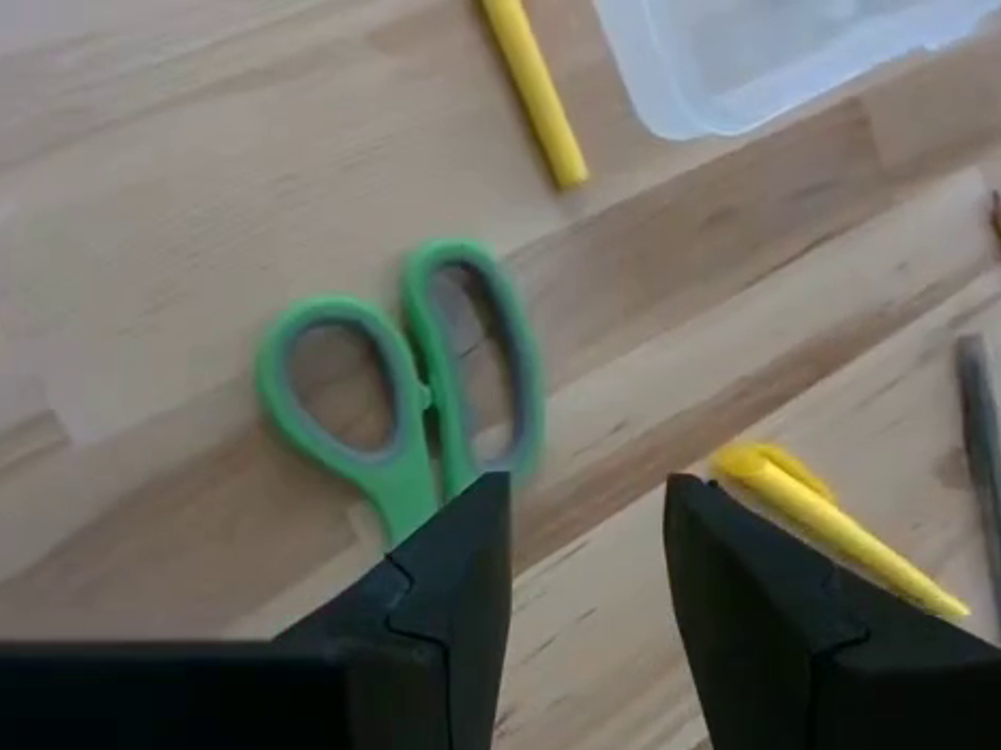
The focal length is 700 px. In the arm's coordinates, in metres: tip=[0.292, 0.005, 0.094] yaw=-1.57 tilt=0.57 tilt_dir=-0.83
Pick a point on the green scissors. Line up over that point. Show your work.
Green scissors: pixel (389, 470)
Where the gripper would land: (434, 468)
Gap right in the picture ≈ -0.013 m
Gap up in the picture ≈ 0.000 m
Picture right, in the arm's axes = (cos(yaw), sin(yaw)) = (cos(-1.57), sin(-1.57)) = (0.001, -1.000)
Picture up, in the arm's axes = (-sin(yaw), cos(yaw)) = (1.000, 0.001)
Move = gap right × picture right + gap up × picture up = -0.013 × (0.001, -1.000) + 0.000 × (1.000, 0.001) = (0.000, 0.013) m
New position = tip + move = (0.292, 0.005) + (0.000, 0.013) = (0.292, 0.018) m
Length of the move = √(0.000² + 0.013²) = 0.013 m
Lined up before the move (within 0.02 m)? 0.013 < 0.02, so yes
